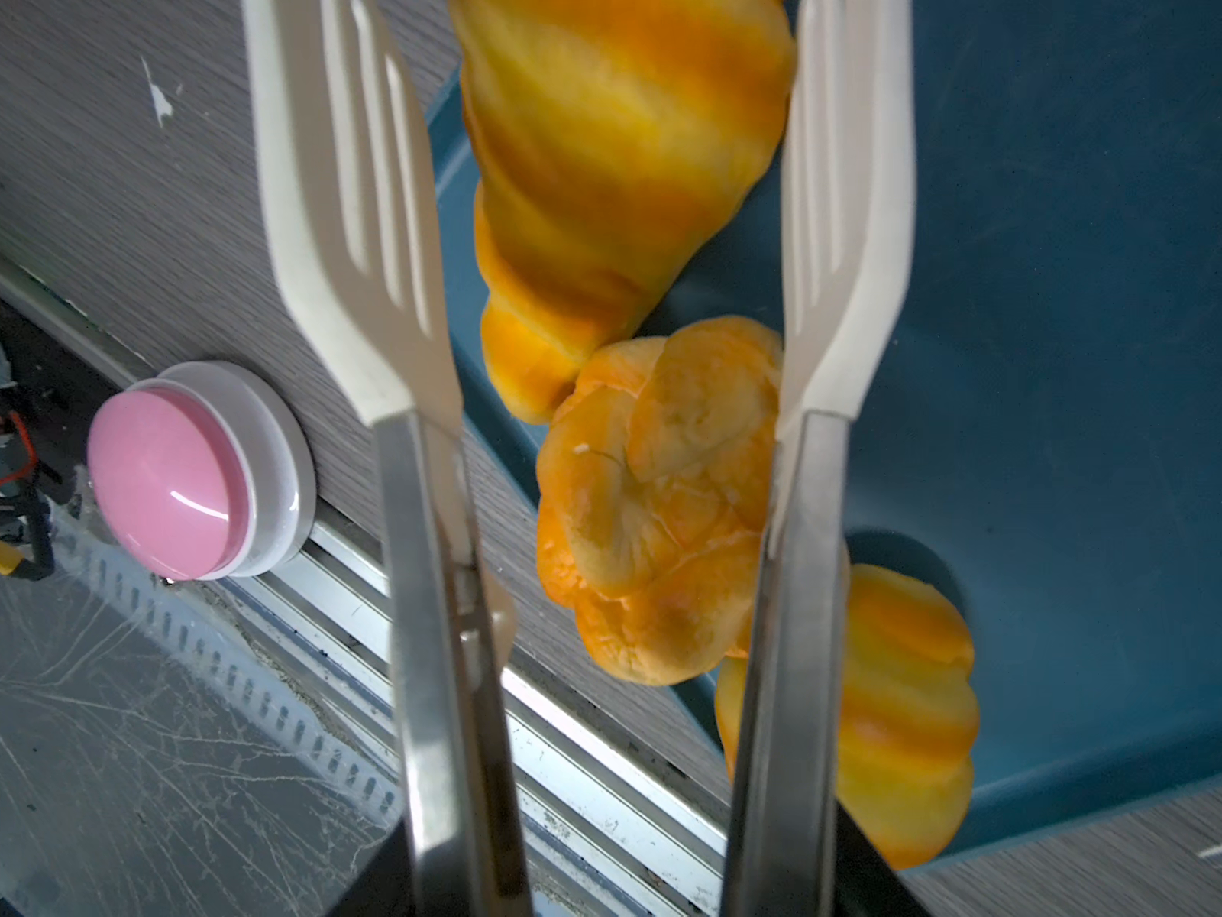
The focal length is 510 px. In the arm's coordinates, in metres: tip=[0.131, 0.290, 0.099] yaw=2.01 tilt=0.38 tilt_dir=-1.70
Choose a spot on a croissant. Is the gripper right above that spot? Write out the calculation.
Croissant: pixel (617, 159)
Where the gripper would land: (664, 654)
Offset right in the picture ≈ -0.014 m
Offset up in the picture ≈ 0.103 m
Picture right, in the arm's axes = (cos(yaw), sin(yaw)) = (cos(2.01), sin(2.01)) = (-0.425, 0.905)
Picture up, in the arm's axes = (-sin(yaw), cos(yaw)) = (-0.905, -0.425)
Move = offset right × picture right + offset up × picture up = -0.014 × (-0.425, 0.905) + 0.103 × (-0.905, -0.425) = (-0.087, -0.056) m
New position = tip + move = (0.131, 0.290) + (-0.087, -0.056) = (0.044, 0.234) m
Distance to move = √((-0.087)² + (-0.056)²) = 0.103 m
Lined up (within 0.02 m)? 0.103 ≥ 0.02, so no
